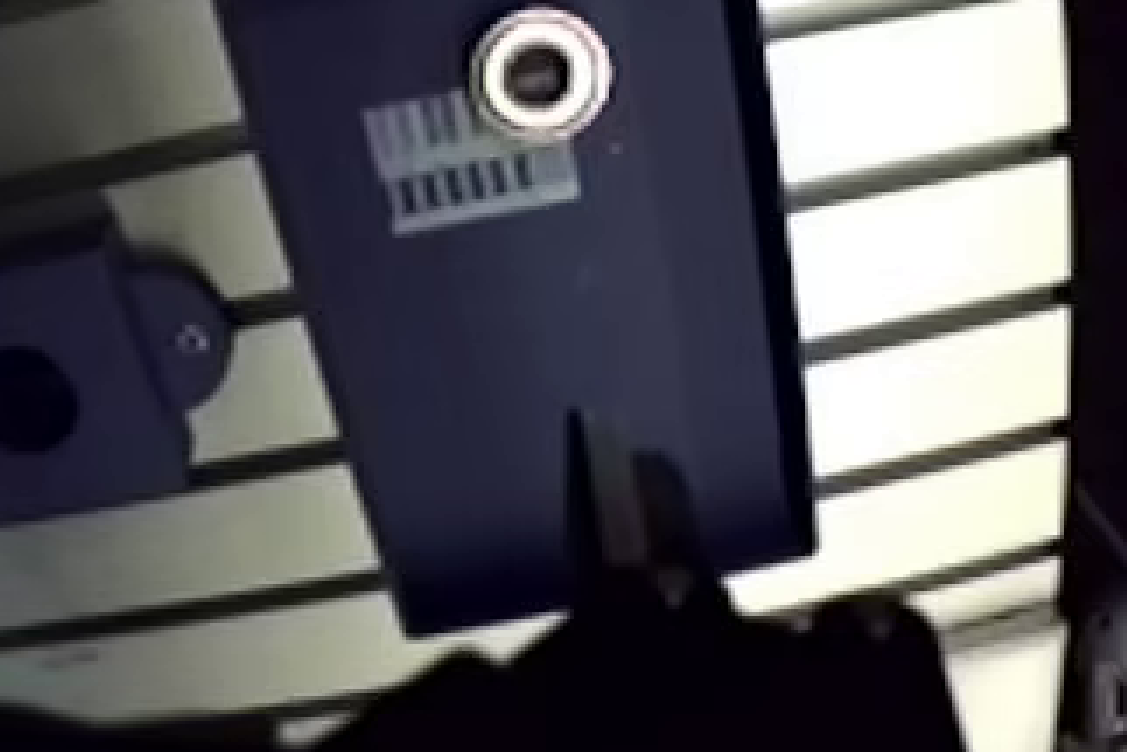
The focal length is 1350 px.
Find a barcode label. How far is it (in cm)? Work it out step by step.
Location: (460, 176)
Opposite edges: (459, 92), (486, 219)
Apparent size = sqrt((486 - 459)^2 + (219 - 92)^2) = 130 px
Real size: about 3.5 cm
Distance = focal length * real size / apparent size = 1350 * 3.5 / 130 = 36.3 cm
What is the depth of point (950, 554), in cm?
42.3
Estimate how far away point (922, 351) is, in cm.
38.8
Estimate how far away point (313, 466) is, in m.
0.396
